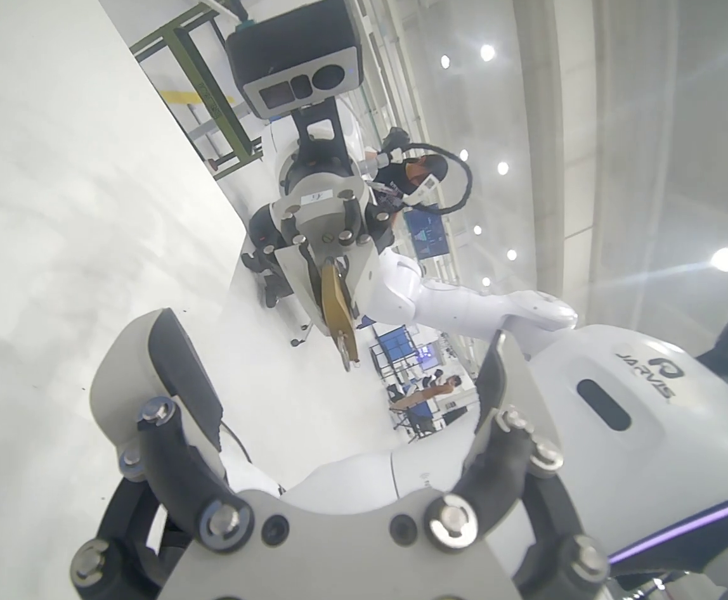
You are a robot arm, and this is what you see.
1. For this image, determine the depth of pixel (x=85, y=24). Use feet.
1.2
2. does the camera sit more than 7 ft from pixel (x=514, y=202)
yep
3. Camera-to-pixel (x=534, y=137) range, in feet?
14.3
4. Looking at this photo, what's the depth of pixel (x=446, y=471), in feet?
1.2
5. What distance is pixel (x=169, y=321) from the camera at, in feet?
0.3
6. Can you tell how far pixel (x=482, y=245) is from the camera, in feet?
19.3
7. Guess how far pixel (x=325, y=454) is from the lens. Use feet.
7.2
